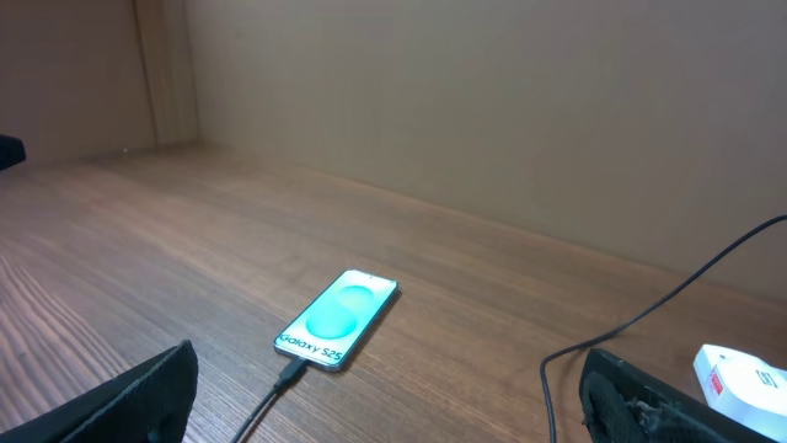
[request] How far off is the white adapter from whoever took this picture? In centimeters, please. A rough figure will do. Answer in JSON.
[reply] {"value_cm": 31}
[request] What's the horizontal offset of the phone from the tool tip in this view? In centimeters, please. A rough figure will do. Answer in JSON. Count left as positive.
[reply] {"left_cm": 6}
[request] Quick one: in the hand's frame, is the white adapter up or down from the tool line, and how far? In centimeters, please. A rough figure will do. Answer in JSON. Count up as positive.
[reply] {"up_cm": -18}
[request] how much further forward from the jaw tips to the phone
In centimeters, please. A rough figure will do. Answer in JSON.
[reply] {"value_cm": 22}
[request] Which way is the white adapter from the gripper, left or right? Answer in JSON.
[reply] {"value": "right"}
